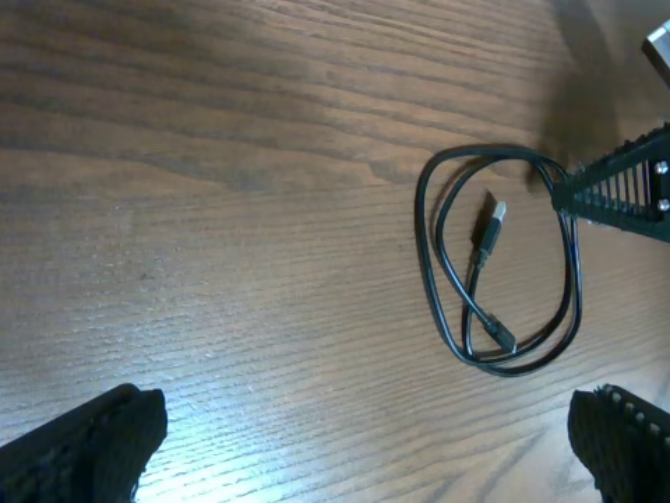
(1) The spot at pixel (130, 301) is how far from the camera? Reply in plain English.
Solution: That's 0.194 metres.
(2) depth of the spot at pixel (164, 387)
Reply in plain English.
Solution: I'd estimate 0.199 metres.
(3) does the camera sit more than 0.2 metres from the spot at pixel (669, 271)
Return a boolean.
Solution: true
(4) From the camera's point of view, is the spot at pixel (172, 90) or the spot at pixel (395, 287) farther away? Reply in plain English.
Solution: the spot at pixel (395, 287)
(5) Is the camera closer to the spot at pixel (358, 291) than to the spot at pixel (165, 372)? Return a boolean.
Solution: false
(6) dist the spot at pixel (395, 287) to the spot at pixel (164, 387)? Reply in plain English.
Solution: Looks like 0.126 metres.
